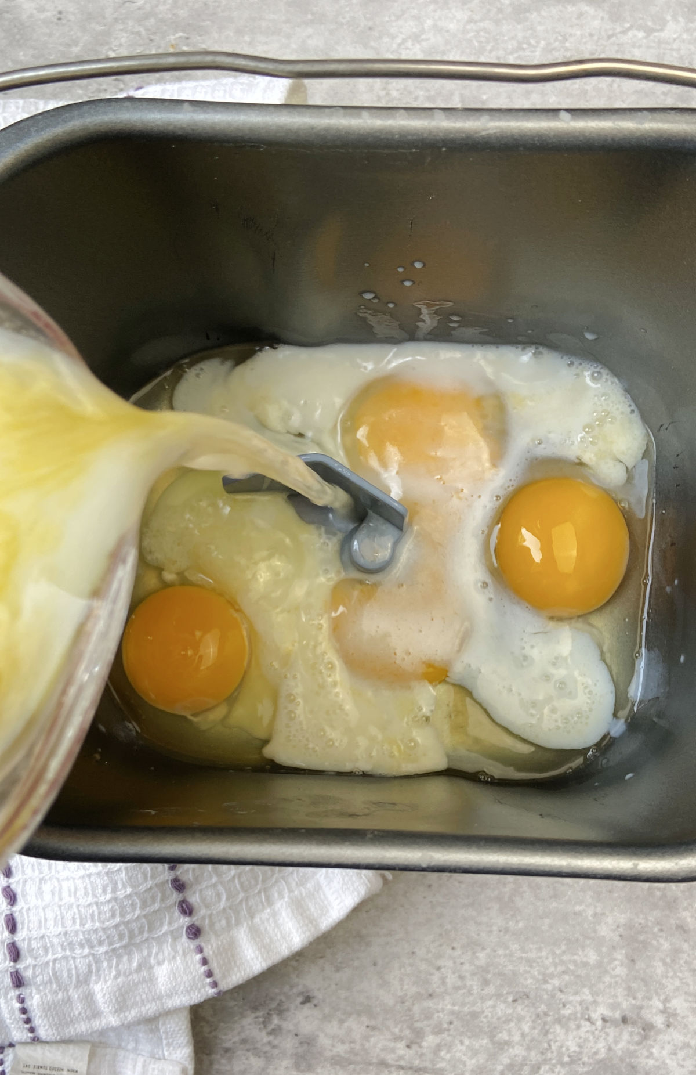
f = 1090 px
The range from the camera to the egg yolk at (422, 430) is 28.2 centimetres.
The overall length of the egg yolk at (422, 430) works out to 4.2 centimetres.
